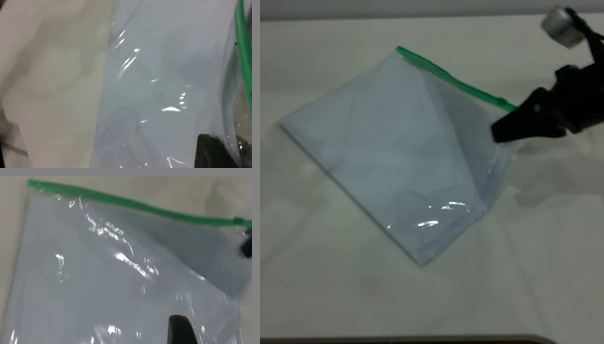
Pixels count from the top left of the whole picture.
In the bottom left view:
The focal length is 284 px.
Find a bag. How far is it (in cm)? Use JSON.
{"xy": [113, 295], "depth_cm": 37.6}
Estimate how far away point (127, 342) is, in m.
0.36
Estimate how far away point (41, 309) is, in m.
0.35
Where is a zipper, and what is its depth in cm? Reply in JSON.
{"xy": [136, 202], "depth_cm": 39.9}
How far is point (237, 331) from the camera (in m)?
0.38
